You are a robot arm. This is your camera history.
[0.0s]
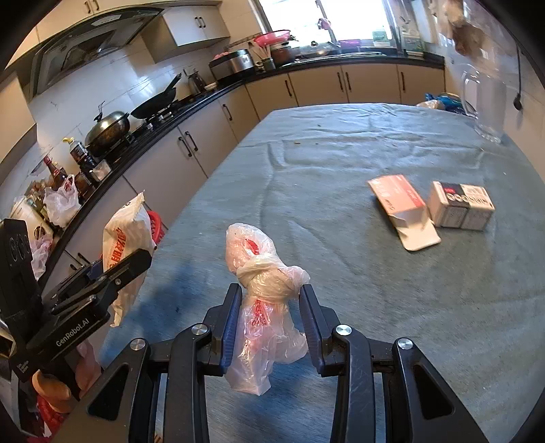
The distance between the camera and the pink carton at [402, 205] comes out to 0.171 m.
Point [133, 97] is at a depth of 1.014 m.
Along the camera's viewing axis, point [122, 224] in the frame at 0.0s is 0.138 m out.
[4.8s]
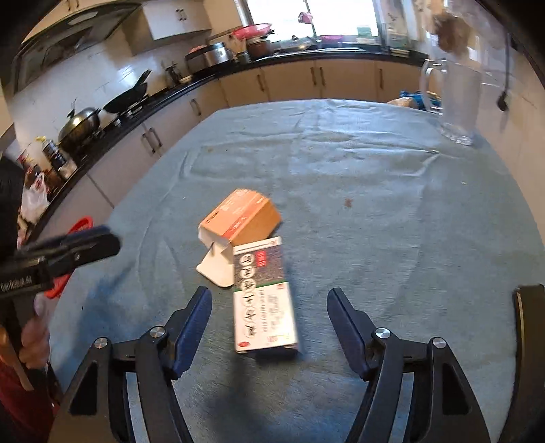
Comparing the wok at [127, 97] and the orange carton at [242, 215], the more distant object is the wok.
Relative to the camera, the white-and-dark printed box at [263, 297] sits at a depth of 0.123 m.
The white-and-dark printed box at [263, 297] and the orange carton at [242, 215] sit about 0.075 m from each other.
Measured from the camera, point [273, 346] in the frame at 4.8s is 0.102 m away.
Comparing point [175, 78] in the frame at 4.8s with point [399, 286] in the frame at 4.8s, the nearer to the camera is point [399, 286] in the frame at 4.8s.
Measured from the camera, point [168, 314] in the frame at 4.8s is 0.171 m away.
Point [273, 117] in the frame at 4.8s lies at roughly 0.391 m from the camera.
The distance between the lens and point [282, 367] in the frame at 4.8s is 0.127 m.
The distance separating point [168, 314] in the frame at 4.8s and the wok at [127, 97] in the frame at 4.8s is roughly 1.268 m.
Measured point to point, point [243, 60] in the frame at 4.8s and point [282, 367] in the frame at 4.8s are 1.615 m apart.
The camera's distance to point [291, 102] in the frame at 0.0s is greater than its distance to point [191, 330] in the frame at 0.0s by 1.212 m.
